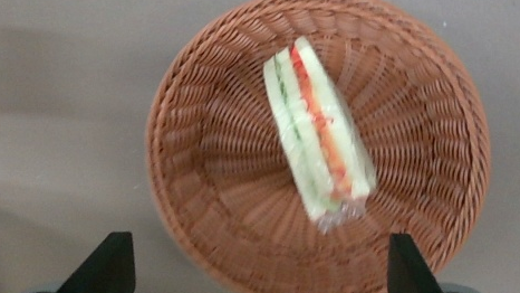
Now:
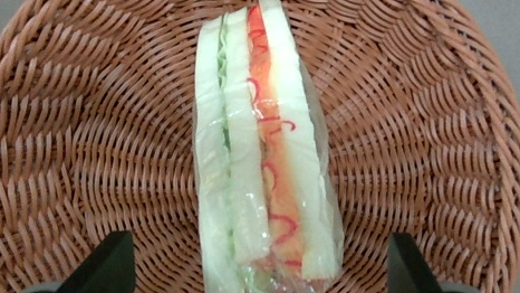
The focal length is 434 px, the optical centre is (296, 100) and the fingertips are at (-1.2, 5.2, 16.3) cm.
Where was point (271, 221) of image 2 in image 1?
[331, 173]
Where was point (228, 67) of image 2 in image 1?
[287, 92]
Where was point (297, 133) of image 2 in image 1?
[335, 124]
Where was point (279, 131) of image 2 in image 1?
[325, 125]
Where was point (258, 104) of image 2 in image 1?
[310, 112]
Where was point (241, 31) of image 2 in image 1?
[288, 66]
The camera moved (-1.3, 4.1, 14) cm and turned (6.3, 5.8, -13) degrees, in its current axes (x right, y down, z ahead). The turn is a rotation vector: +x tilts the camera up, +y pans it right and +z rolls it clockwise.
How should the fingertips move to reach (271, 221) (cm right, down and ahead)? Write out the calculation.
Match in image 1: (331, 173)
Lens distortion: small
With the camera's turn undone = (331, 173) rotated by (-6.3, -5.8, 13) degrees = (264, 224)
Disparity in x = 264 - 271 = -7 px, too small to triangulate
Estimated depth ~ 15.5 cm
Right of the camera = (x - centre x) * depth / focal length = (271 - 296) * 15.5 / 434 = -0.9 cm
Down from the camera = (y - centre y) * depth / focal length = (221 - 100) * 15.5 / 434 = 4.3 cm
From the fingertips = (right, down, depth) - fingertips = (-0.9, 4.3, 15.5) - (-1.2, 5.2, 16.3) = (0.3, -0.9, -0.8) cm
Would the fingertips close on that exact spot? maybe
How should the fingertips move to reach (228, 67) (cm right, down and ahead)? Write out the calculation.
Match in image 1: (287, 92)
Lens distortion: small
With the camera's turn undone = (287, 92) rotated by (-6.3, -5.8, 13) degrees = (240, 133)
Disparity in y = 133 - 67 = 66 px
Pixels from centre = 133 - 100 = 33 px
Depth = (focal length * move down - pixels from centre * move ahead) / disparity = (434 * 4.1 - 33 * 14) / 66 = (1779.4 - 462) / 66 = 1317.4 / 66 = 20.0 cm
Right of the camera = (x - centre x) * depth / focal length = (228 - 296) * 20.0 / 434 = -3.1 cm
Down from the camera = (y - centre y) * depth / focal length = (67 - 100) * 20.0 / 434 = -1.5 cm
From the fingertips = (right, down, depth) - fingertips = (-3.1, -1.5, 20.0) - (-1.2, 5.2, 16.3) = (-1.9, -6.7, 3.7) cm
Would the fingertips close on that exact spot? no
